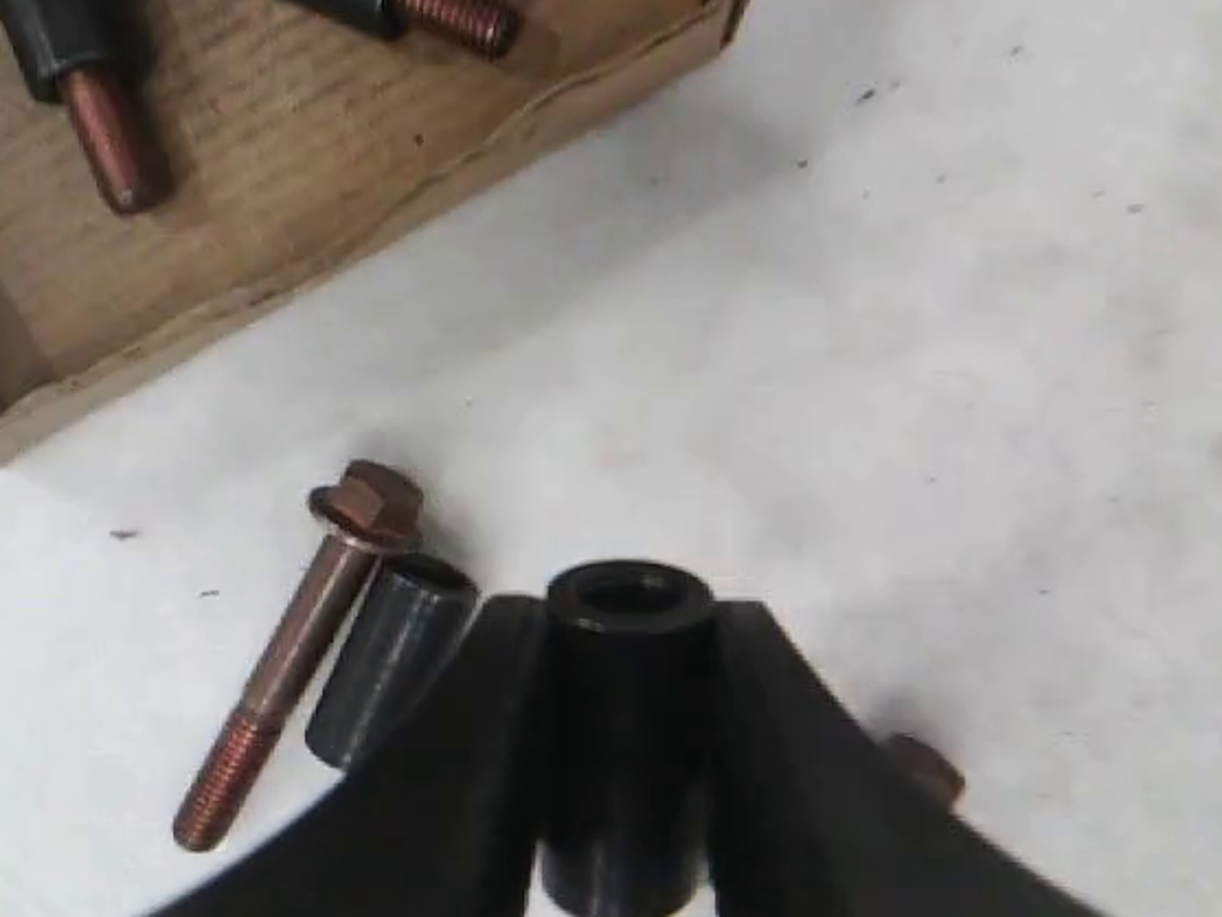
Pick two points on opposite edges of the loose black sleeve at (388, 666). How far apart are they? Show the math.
True size ≈ 3.7 cm
Endpoints: (337, 769), (440, 563)
Apparent size = sqrt((440 - 337)^2 + (769 - 563)^2) = 230 px
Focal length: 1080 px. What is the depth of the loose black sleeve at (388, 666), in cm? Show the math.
Depth = focal length * true size / apparent size = 1080 * 3.7 / 230 = 17.4 cm
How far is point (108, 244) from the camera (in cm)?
18.9
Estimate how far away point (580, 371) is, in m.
0.187
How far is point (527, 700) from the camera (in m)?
0.094
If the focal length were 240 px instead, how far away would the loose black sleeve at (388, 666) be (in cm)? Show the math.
Depth = focal length * true size / apparent size = 240 * 3.7 / 230 = 3.9 cm
